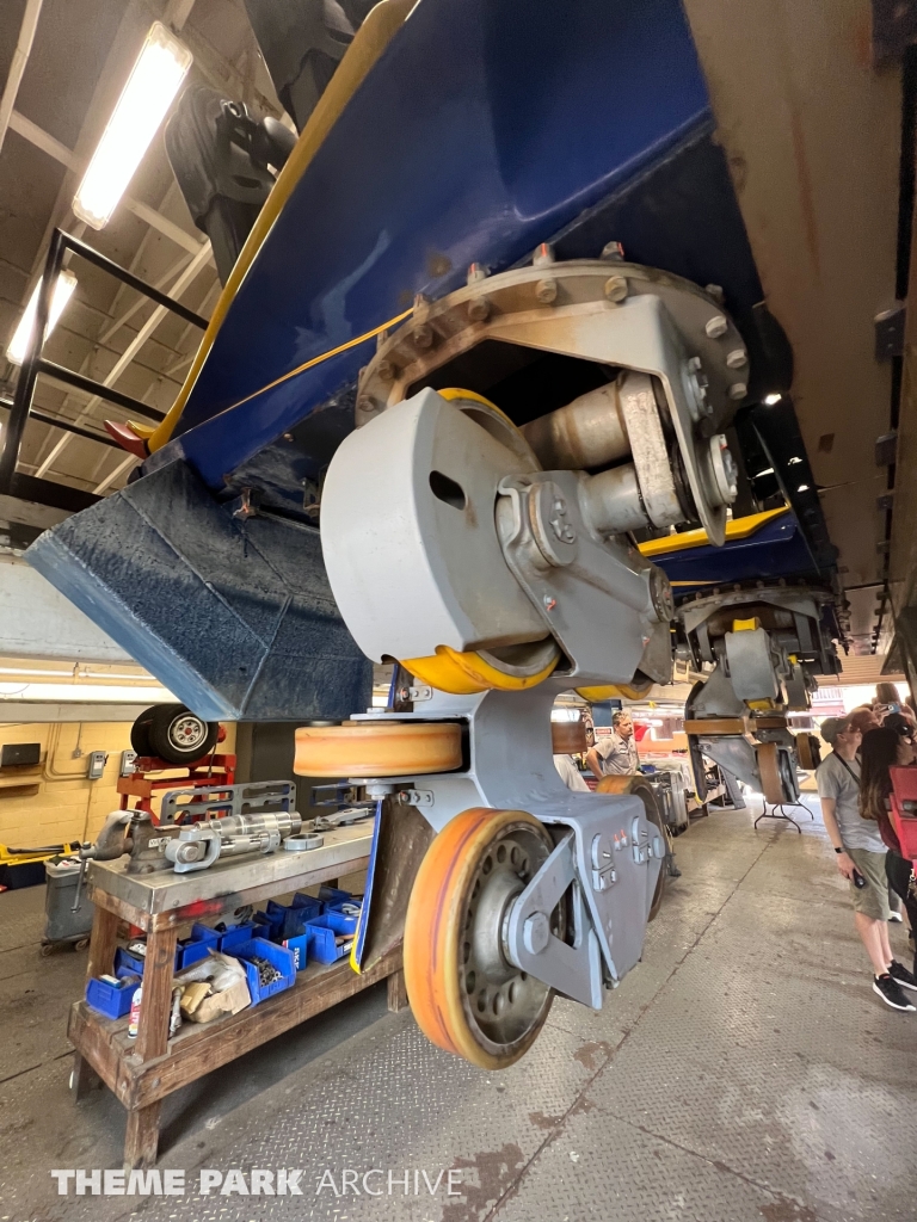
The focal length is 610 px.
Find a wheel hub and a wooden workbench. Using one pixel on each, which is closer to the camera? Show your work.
Wheel hub: pixel (487, 946), depth: about 98.8 cm
Wooden workbench: pixel (162, 931), depth: about 199.4 cm
Comparison: 98.8 < 199.4
Answer: wheel hub
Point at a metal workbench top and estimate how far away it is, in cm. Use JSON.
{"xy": [235, 872], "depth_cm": 225.5}
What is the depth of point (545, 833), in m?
1.110
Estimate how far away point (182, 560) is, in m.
1.508
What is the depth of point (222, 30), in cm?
269.6
